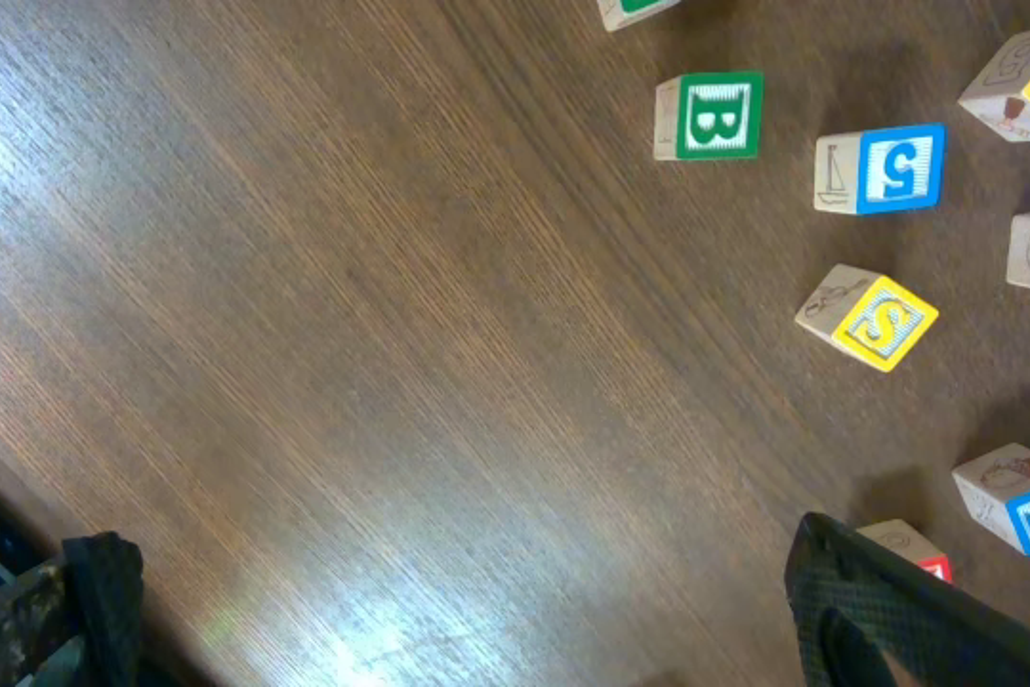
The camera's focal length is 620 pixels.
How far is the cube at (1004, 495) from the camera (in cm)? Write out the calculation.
Real span ≈ 4.1 cm
Edge pixels: (1004, 447), (1004, 539)
Span in pixels = 539 − 447 = 92 px
Distance from the camera = focal length × real span / span in pixels = 620 × 4.1 / 92 = 27.6 cm
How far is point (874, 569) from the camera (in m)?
0.07
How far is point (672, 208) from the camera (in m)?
0.27
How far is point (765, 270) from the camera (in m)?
0.27
